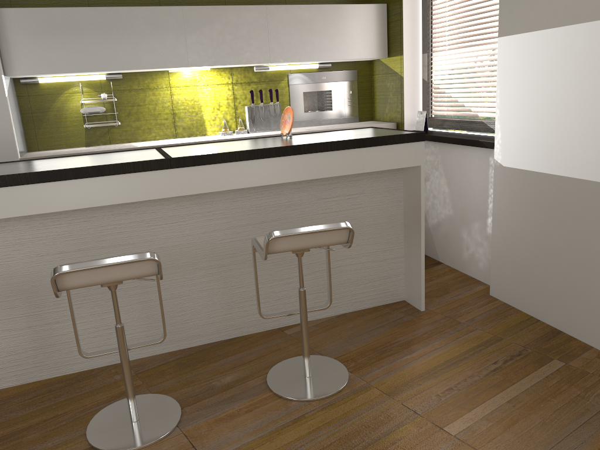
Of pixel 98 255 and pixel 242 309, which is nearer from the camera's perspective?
pixel 98 255

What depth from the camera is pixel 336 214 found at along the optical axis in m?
3.19

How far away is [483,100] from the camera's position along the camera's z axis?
12.2 feet

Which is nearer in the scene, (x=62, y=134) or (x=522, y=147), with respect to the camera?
(x=522, y=147)

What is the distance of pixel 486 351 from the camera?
9.16 ft

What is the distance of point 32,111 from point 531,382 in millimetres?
3794

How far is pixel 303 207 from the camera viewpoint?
3103 mm

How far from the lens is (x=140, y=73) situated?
4.12 m

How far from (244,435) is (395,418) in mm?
666

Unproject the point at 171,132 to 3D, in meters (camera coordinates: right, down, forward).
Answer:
(-1.06, -0.76, 4.30)

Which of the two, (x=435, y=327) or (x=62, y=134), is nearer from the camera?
(x=435, y=327)

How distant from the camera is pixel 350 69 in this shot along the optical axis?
472 cm

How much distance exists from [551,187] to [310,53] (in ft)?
7.28

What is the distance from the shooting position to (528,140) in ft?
9.77

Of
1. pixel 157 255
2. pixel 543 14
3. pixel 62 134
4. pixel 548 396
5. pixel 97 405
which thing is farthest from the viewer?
pixel 62 134

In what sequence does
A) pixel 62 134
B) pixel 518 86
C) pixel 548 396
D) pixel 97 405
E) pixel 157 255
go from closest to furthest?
1. pixel 157 255
2. pixel 548 396
3. pixel 97 405
4. pixel 518 86
5. pixel 62 134

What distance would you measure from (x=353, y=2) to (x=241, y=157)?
2616 mm

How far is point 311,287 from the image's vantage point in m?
3.24

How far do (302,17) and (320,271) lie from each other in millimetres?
2139

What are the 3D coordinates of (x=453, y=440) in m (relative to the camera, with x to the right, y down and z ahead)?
(0.63, 0.88, 2.12)

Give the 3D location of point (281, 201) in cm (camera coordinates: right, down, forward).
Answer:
(-11, -14, 305)

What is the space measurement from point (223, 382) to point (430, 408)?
40.4 inches

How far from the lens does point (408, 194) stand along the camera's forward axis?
3.26 meters
